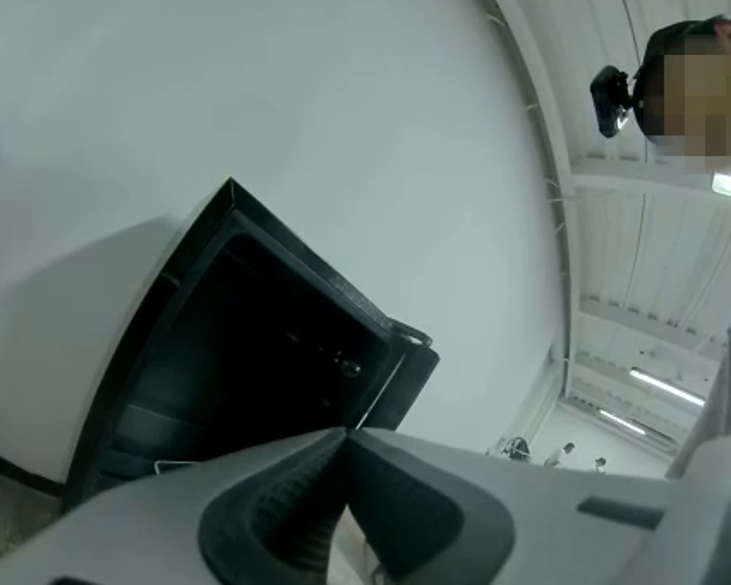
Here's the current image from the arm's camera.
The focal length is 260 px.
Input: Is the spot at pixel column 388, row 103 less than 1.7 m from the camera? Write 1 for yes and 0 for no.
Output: 1
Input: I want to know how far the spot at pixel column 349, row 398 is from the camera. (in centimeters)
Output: It's roughly 42.5 cm from the lens.
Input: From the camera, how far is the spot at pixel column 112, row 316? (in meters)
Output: It's roughly 0.426 m from the lens.
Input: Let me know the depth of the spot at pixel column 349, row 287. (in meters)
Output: About 0.330 m from the camera.
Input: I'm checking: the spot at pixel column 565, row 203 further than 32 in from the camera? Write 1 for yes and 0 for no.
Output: 1
